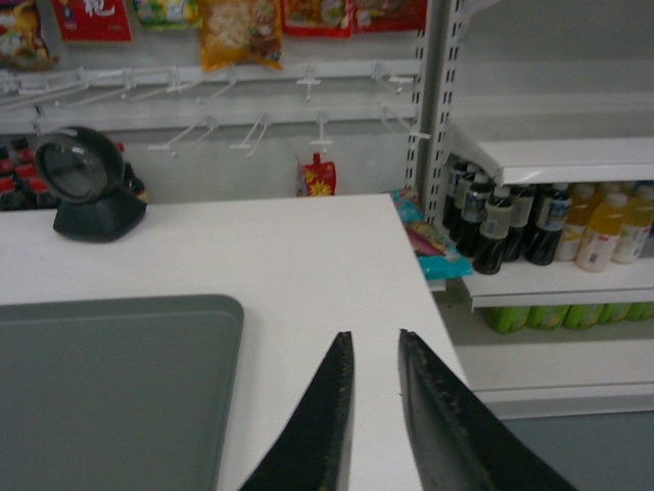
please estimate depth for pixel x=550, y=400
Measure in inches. approx. 39.7 in
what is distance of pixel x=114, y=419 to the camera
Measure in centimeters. approx. 30.1 cm
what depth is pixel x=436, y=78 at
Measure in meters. approx. 0.973 m
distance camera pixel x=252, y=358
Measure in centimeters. approx. 35.3 cm
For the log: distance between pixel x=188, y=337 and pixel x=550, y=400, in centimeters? approx. 96.8 cm
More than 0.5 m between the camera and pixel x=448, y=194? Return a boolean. true
